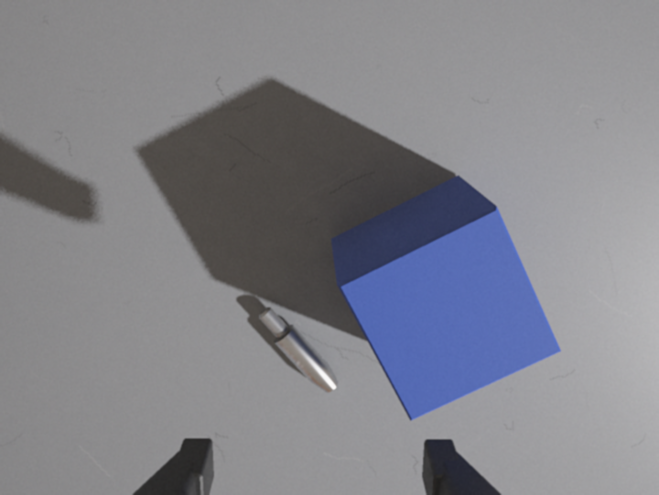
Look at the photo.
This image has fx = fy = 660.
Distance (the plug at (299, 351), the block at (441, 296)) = 7 centimeters.
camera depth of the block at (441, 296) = 18 centimeters.
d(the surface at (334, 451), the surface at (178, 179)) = 12 centimeters.
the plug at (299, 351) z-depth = 23 centimeters.
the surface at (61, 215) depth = 22 centimeters.
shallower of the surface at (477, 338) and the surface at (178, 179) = The surface at (477, 338).
